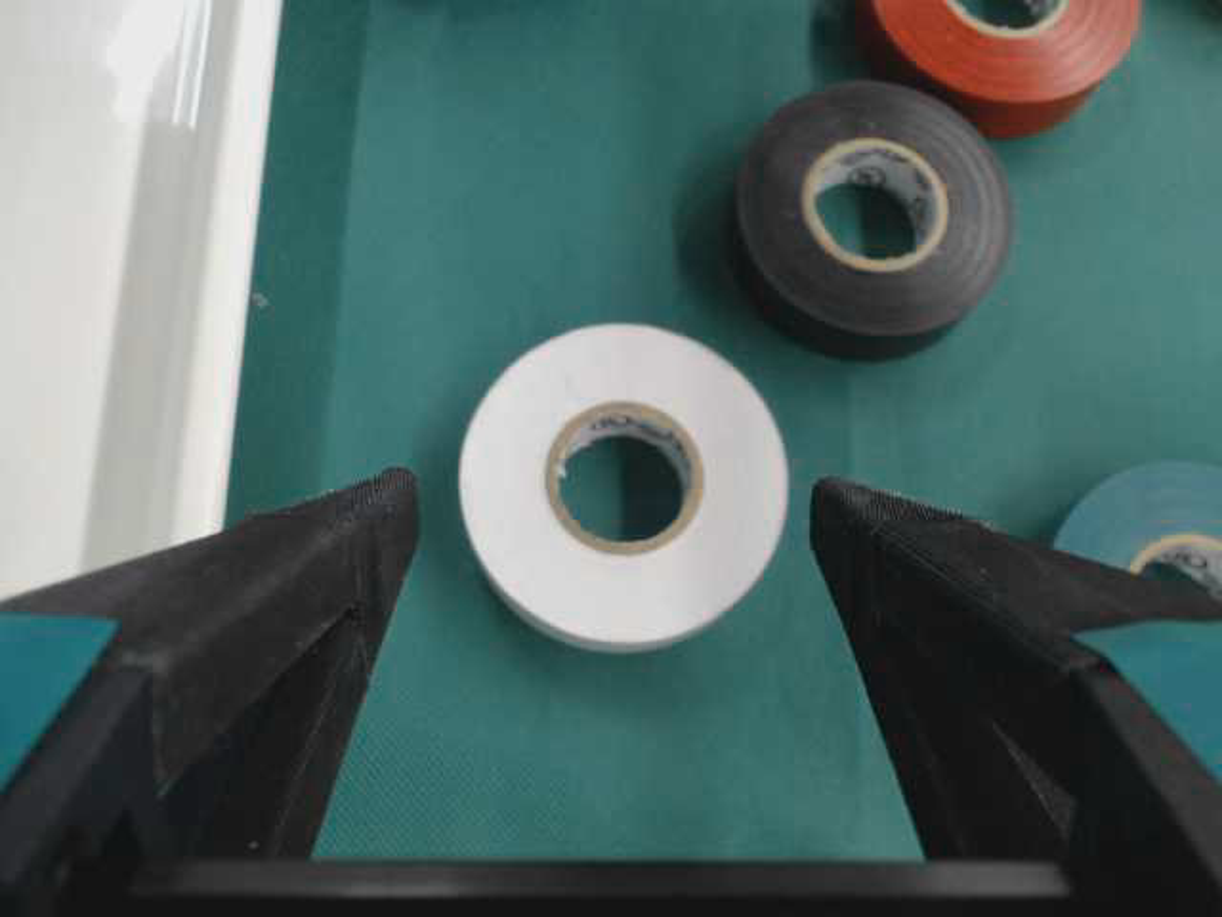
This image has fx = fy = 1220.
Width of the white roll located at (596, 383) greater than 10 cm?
No

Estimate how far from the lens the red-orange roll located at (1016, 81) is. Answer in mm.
About 314 mm from the camera.

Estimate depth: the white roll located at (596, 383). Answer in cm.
28.3 cm or so.

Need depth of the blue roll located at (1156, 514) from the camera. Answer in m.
I'd say 0.282 m.

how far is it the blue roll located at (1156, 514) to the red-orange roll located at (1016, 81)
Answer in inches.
Roughly 4.6 in in a straight line.

